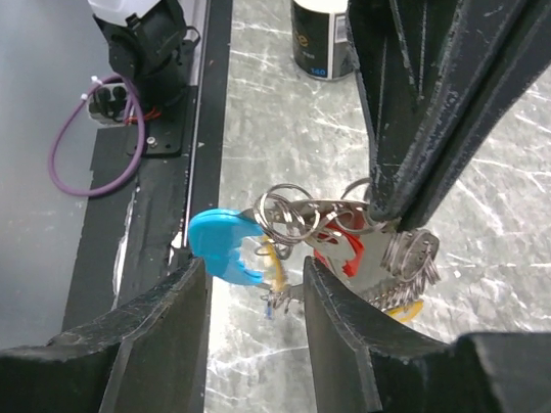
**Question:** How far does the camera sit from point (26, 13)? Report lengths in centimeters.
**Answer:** Point (26, 13) has a depth from the camera of 65.1 cm.

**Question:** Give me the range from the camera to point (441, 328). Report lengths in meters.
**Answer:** The depth of point (441, 328) is 0.392 m.

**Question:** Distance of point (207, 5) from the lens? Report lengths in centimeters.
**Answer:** Point (207, 5) sits 64.0 cm from the camera.

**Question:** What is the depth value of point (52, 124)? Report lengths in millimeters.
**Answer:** Point (52, 124) appears at a camera distance of 537 mm.

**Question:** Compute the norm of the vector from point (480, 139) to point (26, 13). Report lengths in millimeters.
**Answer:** The vector from point (480, 139) to point (26, 13) has a length of 771 mm.

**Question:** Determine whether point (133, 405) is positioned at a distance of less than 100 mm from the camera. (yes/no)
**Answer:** Yes

